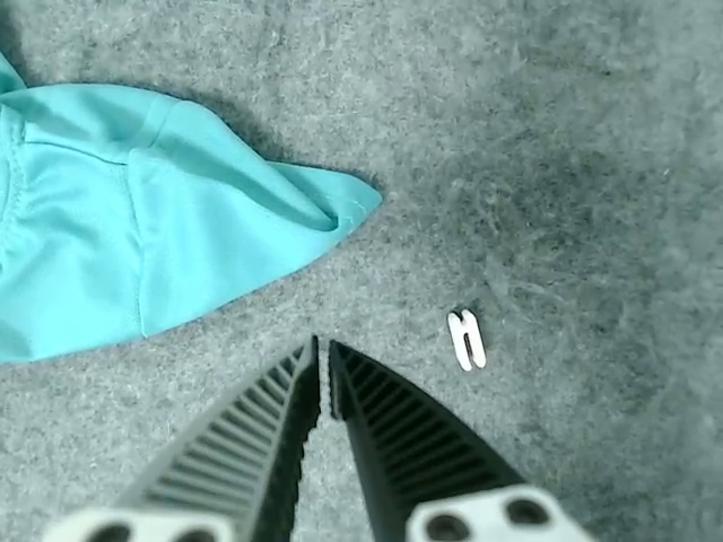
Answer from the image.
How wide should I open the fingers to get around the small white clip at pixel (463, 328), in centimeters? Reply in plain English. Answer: The small white clip at pixel (463, 328) has a width of 1.0 centimeters.
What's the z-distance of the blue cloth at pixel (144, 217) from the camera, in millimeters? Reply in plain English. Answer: The camera is separated from the blue cloth at pixel (144, 217) by 176 millimeters.
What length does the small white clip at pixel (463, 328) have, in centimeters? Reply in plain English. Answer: Based on the photo, the length of the small white clip at pixel (463, 328) is estimated at 1.9 centimeters.
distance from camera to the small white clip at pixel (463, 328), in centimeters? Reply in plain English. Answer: The small white clip at pixel (463, 328) lies at roughly 18.5 centimeters from the camera.
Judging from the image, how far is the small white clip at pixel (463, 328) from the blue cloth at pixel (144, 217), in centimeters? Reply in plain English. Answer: distance from the small white clip at pixel (463, 328) to the blue cloth at pixel (144, 217) is roughly 11.9 centimeters
